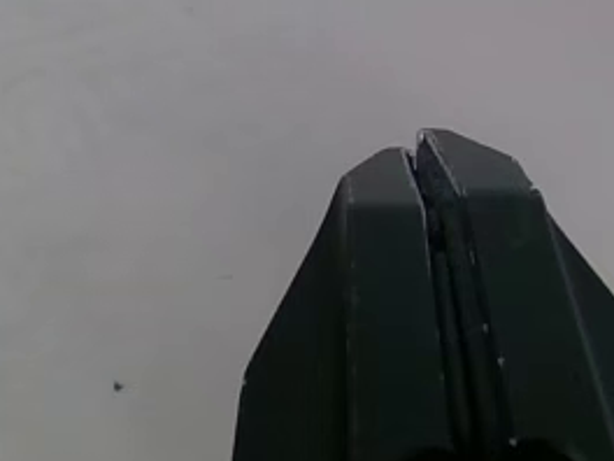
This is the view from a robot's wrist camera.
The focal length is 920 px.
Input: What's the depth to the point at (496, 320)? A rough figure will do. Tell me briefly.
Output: Depth: 65 millimetres.
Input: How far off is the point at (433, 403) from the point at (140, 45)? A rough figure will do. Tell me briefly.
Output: Roughly 215 millimetres in a straight line.
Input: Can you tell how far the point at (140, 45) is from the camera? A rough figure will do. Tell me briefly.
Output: The point at (140, 45) sits about 259 millimetres away.
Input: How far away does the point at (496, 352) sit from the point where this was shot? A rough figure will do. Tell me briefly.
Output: The depth is 64 millimetres.
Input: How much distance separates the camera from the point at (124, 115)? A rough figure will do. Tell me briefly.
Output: The depth is 238 millimetres.
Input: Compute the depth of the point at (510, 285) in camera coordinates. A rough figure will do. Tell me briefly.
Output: 68 millimetres, roughly.
